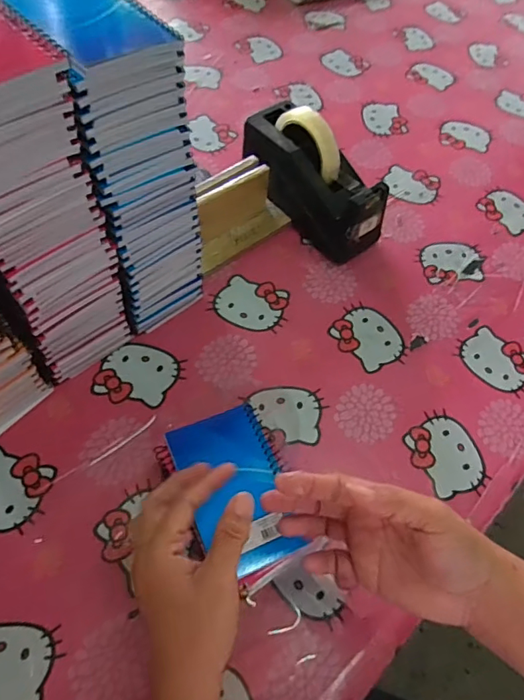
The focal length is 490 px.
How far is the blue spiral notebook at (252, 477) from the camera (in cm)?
41.2
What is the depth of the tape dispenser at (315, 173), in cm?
61.3
